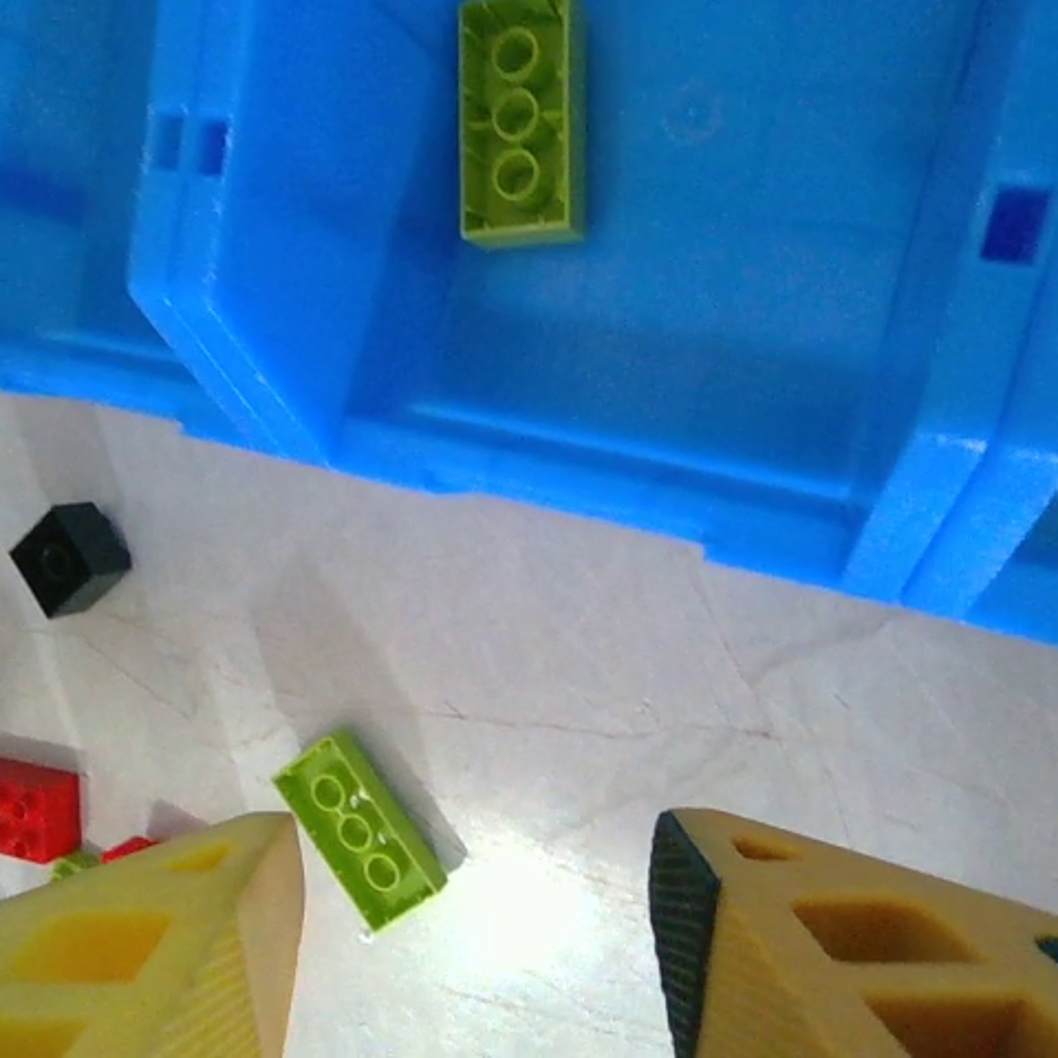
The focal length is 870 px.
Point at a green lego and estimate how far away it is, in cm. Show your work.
Location: (521, 45)
Endpoints: (461, 124), (583, 124)
Apparent span = 583 - 461 = 122 px
True span: about 3.4 cm
Distance = focal length * true span / apparent span = 870 * 3.4 / 122 = 24.2 cm
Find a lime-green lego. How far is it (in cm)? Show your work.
Location: (333, 792)
Endpoints: (308, 751), (412, 907)
Apparent span = sqrt((412 - 308)^2 + (907 - 751)^2) = 187 px
True span: about 6.3 cm
Distance = focal length * true span / apparent span = 870 * 6.3 / 187 = 29.3 cm
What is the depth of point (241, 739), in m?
0.323
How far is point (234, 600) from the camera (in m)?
0.318
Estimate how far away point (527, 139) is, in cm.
23.6
